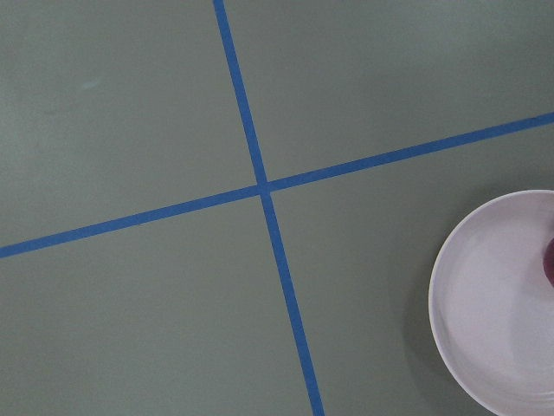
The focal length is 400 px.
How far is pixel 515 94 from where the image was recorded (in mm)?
388

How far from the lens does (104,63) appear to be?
40.5cm

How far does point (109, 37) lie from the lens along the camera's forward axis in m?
0.407

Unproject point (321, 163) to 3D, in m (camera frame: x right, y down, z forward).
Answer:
(0.043, -0.045, 0.388)

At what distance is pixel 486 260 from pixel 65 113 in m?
0.428

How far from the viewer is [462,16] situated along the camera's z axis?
39.7cm

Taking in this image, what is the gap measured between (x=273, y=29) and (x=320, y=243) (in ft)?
0.718

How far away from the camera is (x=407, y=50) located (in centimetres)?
39.6

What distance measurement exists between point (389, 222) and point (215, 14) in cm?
27.0

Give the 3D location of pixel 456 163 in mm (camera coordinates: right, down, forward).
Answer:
(171, -44, 383)

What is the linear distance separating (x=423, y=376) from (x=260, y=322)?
6.14 inches

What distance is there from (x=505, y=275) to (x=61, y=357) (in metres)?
0.419

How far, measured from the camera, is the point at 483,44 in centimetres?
39.4

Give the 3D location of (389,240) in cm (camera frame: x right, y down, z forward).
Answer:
(10.6, 2.9, 37.8)

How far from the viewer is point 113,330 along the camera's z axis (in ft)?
1.242

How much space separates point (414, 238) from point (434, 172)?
0.220 feet

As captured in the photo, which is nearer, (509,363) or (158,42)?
(509,363)

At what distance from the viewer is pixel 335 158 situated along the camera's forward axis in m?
0.388

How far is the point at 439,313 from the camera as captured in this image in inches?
13.94

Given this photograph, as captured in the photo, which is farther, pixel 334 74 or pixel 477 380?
pixel 334 74

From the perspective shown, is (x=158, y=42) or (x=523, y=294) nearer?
(x=523, y=294)
